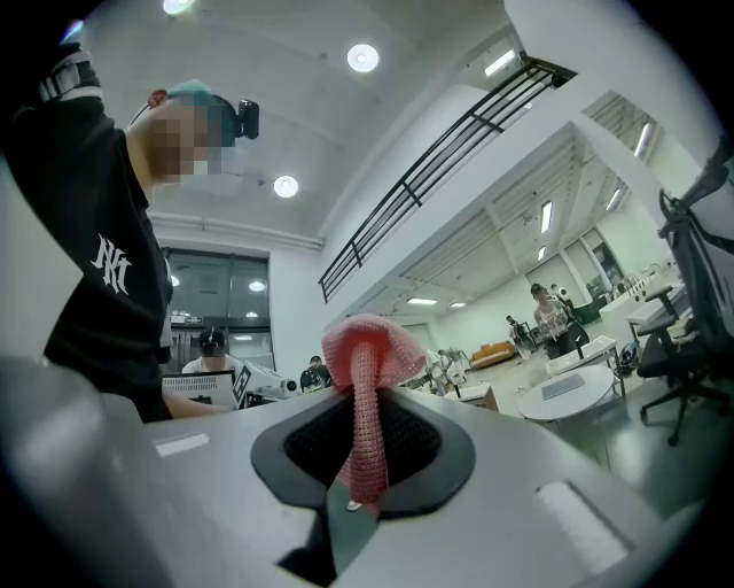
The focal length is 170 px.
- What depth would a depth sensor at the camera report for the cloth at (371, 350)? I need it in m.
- 0.10 meters
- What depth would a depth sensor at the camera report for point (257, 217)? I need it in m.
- 3.90 meters
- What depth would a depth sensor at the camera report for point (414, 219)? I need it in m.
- 2.35 meters
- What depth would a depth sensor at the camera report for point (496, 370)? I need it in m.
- 4.75 meters
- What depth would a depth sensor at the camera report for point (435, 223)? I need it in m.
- 2.10 meters
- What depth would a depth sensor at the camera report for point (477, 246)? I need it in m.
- 3.17 meters
